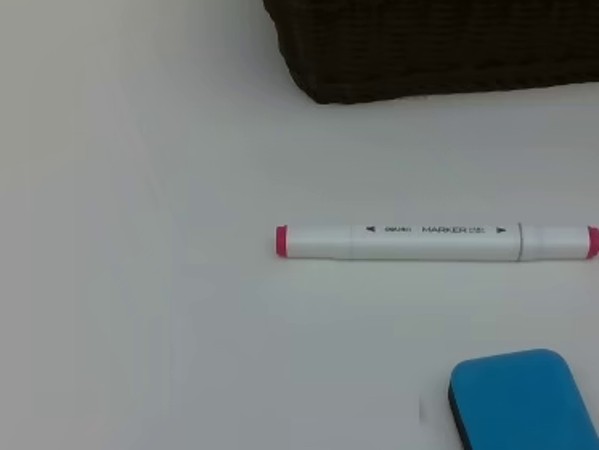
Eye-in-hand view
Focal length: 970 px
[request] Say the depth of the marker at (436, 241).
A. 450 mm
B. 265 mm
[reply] A
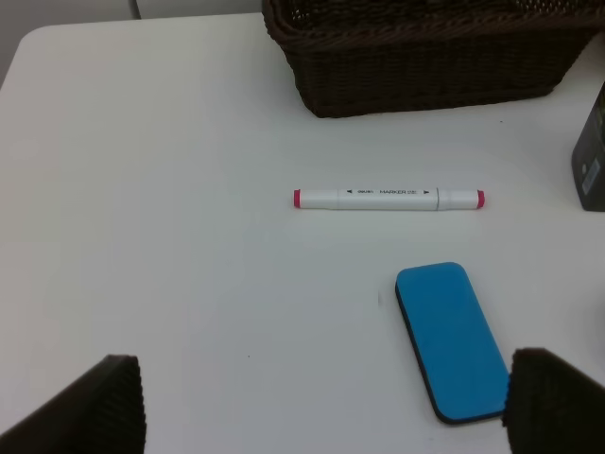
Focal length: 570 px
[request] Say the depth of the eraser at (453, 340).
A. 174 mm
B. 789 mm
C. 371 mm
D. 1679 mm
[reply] C
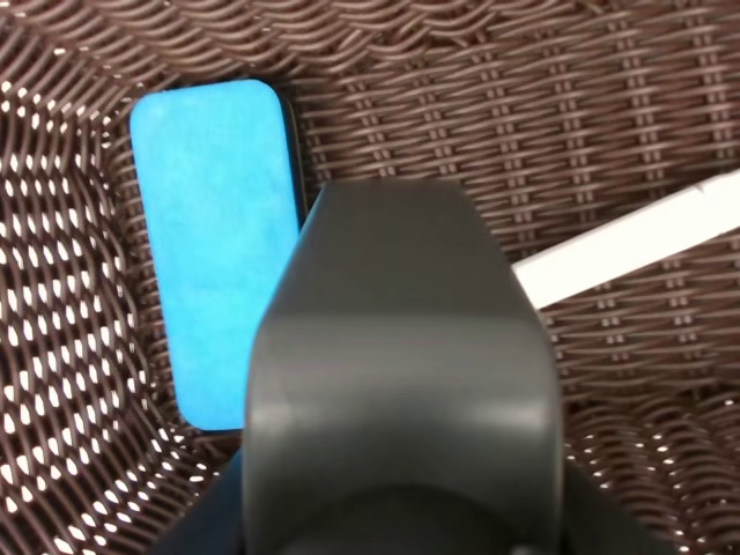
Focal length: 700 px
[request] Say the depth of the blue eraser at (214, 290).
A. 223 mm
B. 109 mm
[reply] A
